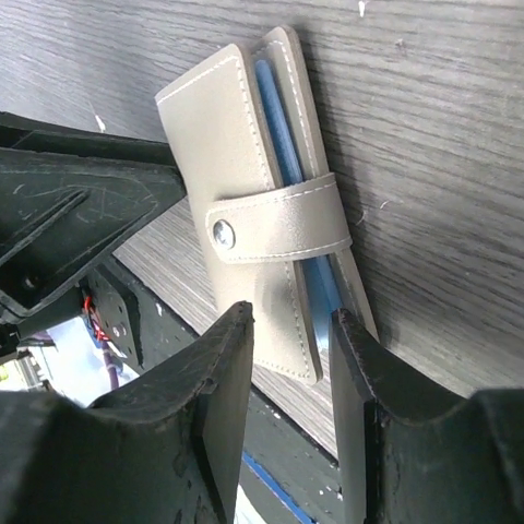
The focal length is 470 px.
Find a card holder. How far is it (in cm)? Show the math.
Location: (269, 224)
Edges: (221, 50), (312, 383)
Size in the image = √((312 − 221)² + (383 − 50)²) = 345 px
True size ≈ 10.5 cm
Distance from the camera = focal length × true size ÷ size in the image = 470 × 10.5 ÷ 345 = 14.3 cm
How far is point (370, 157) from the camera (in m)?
0.13
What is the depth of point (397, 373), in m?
0.09
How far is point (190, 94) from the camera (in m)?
0.15
